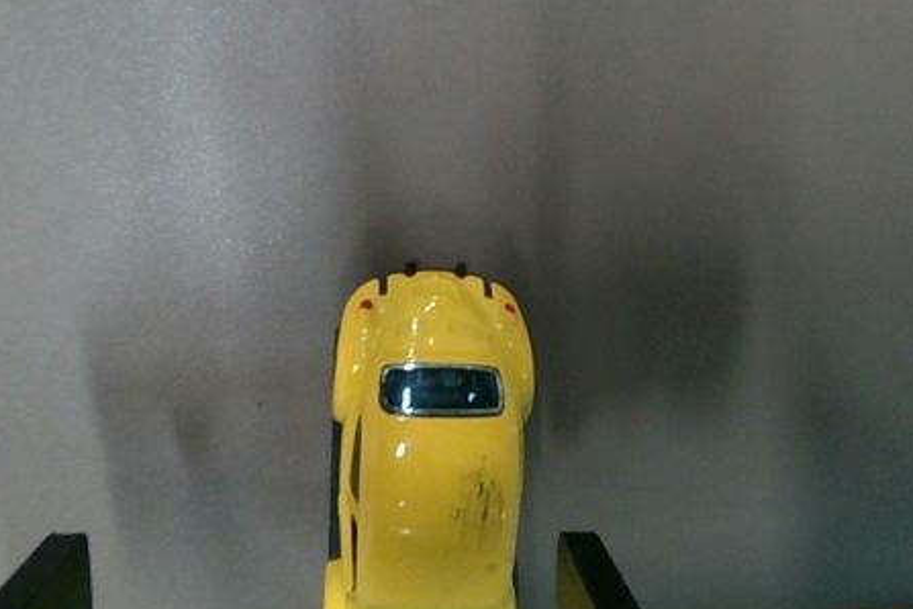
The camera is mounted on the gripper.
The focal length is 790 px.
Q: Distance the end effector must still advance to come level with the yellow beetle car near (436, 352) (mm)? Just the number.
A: 5
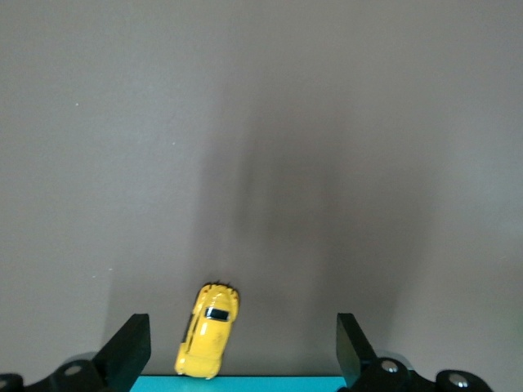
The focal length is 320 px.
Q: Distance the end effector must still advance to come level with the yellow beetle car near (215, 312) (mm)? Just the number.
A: 157
